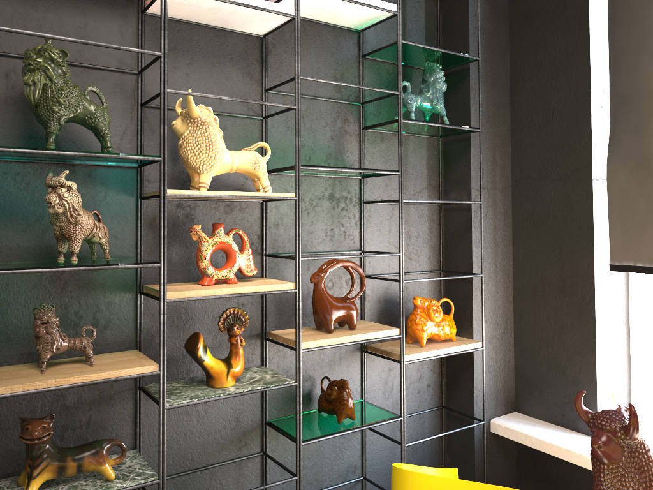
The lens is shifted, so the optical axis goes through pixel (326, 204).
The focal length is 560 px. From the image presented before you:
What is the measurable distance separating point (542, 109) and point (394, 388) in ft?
4.97

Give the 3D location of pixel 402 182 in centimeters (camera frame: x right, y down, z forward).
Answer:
(32, -9, 235)

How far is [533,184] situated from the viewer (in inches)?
109

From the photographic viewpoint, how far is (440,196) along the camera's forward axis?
9.31 feet

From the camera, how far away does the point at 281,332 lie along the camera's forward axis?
7.41 ft

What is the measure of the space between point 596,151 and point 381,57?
3.47 ft

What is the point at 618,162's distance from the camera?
241cm

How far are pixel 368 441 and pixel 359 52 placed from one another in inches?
69.6

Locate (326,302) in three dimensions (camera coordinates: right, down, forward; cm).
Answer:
(0, 39, 223)

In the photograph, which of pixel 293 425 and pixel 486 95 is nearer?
pixel 293 425

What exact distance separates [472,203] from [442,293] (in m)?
0.52

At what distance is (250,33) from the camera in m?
2.27

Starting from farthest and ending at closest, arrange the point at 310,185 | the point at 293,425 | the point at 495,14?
1. the point at 495,14
2. the point at 310,185
3. the point at 293,425

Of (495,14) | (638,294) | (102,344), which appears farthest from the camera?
(495,14)

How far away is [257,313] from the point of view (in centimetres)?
226

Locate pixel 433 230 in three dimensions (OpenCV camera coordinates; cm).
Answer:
(53, 13, 281)

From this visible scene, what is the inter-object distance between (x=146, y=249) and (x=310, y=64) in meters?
1.04

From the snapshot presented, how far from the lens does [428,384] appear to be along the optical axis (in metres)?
2.77

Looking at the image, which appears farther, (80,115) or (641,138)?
(641,138)

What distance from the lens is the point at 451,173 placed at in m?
2.82

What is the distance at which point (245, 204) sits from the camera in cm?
225

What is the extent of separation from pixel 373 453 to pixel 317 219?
111cm

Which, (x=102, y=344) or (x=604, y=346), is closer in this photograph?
(x=102, y=344)
